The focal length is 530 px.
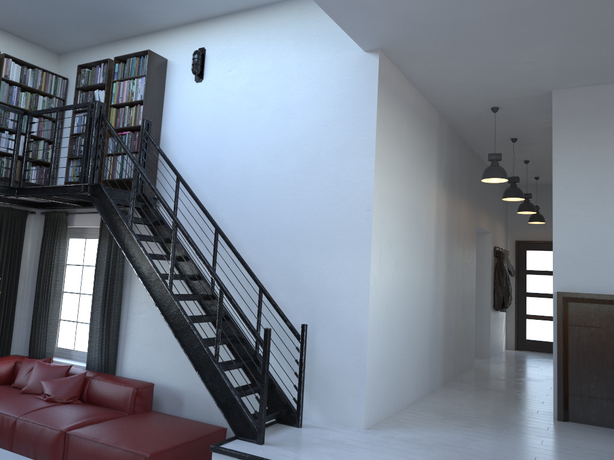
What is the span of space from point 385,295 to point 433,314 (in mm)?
1584

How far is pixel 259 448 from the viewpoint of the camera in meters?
3.79

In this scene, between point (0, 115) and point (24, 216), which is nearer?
point (0, 115)

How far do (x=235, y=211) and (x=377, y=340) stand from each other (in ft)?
6.17

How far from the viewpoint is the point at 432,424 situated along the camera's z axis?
467cm

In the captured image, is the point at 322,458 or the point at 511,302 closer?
the point at 322,458

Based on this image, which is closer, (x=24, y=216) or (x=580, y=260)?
(x=580, y=260)

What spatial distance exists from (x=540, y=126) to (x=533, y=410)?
3.49 m

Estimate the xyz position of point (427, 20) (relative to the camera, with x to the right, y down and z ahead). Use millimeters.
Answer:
(960, -1501, 4222)

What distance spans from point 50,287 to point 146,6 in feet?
11.4

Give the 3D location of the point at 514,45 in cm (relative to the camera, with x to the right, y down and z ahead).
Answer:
(178, -141, 458)

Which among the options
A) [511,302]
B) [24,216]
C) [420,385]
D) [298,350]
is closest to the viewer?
[298,350]

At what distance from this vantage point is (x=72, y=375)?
5653 millimetres

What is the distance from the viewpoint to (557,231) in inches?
211

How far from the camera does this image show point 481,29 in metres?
4.33

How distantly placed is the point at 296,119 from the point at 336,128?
458 mm

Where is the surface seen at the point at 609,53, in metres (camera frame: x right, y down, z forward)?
(2.63, -1.36, 4.62)

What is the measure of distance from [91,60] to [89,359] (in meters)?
3.70

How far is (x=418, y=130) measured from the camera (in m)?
5.78

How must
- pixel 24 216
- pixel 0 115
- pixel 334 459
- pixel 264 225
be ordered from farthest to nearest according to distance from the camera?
pixel 24 216
pixel 0 115
pixel 264 225
pixel 334 459

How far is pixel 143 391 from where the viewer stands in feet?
17.2

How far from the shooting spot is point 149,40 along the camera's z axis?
20.7 ft

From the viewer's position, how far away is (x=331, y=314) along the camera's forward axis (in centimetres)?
468
